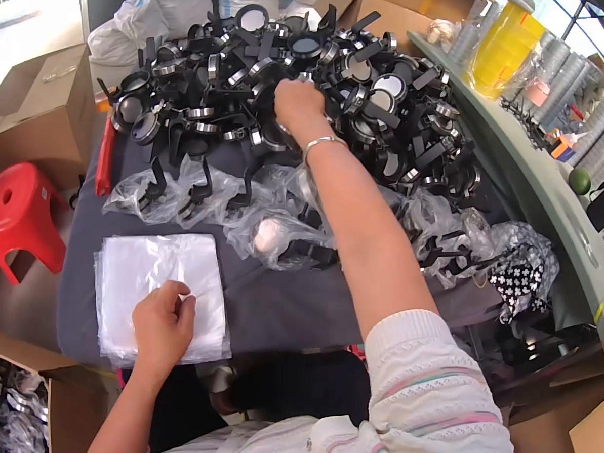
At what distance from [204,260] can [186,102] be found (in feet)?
1.028

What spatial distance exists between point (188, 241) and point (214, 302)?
10.5cm

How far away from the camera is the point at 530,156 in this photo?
0.589 metres

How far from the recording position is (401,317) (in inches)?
8.73

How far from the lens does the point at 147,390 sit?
29.1 cm

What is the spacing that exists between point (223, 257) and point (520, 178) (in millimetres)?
676

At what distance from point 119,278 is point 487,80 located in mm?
957

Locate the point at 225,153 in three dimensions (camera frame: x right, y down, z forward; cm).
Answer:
(-15.4, -14.9, 60.6)

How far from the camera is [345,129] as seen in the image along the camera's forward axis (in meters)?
0.583

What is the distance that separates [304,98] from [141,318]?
376mm

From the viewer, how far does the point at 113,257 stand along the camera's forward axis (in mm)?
394

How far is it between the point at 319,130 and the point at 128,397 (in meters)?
0.414

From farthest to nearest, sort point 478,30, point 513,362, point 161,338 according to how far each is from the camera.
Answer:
point 513,362
point 478,30
point 161,338

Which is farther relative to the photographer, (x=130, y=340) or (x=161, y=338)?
(x=130, y=340)

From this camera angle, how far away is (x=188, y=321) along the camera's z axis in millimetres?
358

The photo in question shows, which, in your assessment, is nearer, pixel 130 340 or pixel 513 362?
pixel 130 340

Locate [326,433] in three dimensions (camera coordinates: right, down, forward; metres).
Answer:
(0.021, 0.171, 0.216)

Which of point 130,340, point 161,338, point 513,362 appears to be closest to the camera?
point 161,338

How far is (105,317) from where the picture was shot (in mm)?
343

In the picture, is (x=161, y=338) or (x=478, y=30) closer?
(x=161, y=338)

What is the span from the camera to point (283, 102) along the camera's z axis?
444 mm

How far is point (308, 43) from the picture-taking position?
56.2 centimetres

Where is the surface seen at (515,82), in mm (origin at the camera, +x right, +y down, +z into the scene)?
(605, -417, 663)
